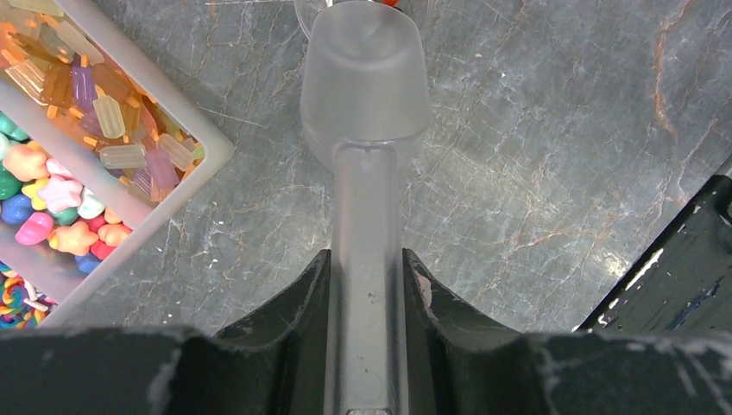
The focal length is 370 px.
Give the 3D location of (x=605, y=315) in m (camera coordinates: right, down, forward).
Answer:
(0.205, 0.093, 0.324)

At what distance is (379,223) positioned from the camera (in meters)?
0.13

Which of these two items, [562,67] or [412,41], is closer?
[412,41]

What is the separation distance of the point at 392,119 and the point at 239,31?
17.7cm

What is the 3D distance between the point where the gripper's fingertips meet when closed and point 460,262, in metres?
0.18

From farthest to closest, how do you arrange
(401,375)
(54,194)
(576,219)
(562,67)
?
(576,219), (562,67), (54,194), (401,375)

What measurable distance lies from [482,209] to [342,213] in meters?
0.20

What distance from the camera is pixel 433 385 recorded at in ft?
0.19

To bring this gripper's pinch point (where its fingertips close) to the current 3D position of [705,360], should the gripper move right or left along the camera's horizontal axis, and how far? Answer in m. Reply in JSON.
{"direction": "right", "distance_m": 0.032}

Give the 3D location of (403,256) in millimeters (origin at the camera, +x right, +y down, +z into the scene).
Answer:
(11, 17, 131)

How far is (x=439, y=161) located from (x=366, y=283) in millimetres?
189

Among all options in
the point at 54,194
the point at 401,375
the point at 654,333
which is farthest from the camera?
the point at 654,333

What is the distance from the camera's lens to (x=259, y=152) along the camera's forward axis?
28.2cm

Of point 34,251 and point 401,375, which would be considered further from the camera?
point 34,251

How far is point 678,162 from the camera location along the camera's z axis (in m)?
0.30

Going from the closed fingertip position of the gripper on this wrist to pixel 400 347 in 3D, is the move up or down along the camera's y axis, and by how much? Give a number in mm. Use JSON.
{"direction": "down", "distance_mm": 25}

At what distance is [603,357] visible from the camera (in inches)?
1.30

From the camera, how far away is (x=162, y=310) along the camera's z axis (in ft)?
0.98

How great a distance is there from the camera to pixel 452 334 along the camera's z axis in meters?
0.07

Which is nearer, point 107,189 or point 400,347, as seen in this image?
point 400,347

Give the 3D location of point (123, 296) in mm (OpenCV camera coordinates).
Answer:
(-198, 70, 295)

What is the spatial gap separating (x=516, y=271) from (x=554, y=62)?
0.17m

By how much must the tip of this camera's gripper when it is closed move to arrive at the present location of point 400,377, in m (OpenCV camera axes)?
(0.011, 0.033, -0.036)

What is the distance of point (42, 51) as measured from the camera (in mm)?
231

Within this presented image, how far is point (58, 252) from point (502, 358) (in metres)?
0.32

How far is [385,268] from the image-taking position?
12.3 cm

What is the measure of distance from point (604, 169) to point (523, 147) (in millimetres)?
72
